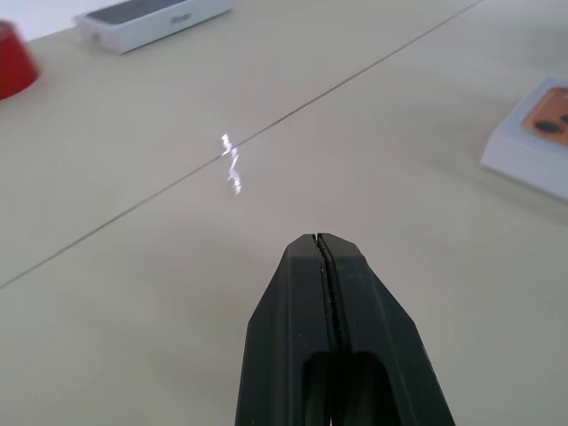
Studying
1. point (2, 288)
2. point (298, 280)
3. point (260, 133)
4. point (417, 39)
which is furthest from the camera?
point (417, 39)

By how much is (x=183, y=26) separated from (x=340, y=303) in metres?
0.488

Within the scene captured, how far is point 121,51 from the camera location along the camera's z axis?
16.38 inches

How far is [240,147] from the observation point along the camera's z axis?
10.61 inches

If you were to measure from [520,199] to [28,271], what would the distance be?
301 mm

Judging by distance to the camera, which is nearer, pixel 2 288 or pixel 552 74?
pixel 2 288

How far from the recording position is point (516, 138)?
0.218 metres

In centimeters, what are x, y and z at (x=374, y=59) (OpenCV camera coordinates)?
(9.3, -15.9, 35.8)

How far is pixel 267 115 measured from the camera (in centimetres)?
29.8

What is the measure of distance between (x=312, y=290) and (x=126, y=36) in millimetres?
455

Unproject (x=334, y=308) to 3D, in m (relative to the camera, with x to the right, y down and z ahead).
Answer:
(0.009, 0.017, 0.065)

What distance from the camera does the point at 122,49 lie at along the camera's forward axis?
1.360ft

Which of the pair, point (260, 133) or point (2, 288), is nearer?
point (2, 288)

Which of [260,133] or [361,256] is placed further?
[260,133]

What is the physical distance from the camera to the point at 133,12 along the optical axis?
0.426 m

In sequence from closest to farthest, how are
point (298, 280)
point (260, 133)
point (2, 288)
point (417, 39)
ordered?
1. point (298, 280)
2. point (2, 288)
3. point (260, 133)
4. point (417, 39)

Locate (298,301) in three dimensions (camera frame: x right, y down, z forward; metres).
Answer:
(0.003, 0.016, 0.064)

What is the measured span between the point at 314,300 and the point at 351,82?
0.303 metres

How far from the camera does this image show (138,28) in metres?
0.417

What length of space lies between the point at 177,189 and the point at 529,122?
9.41 inches

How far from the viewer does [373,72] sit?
338 millimetres

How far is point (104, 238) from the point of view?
0.707ft

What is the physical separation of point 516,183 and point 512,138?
30 millimetres
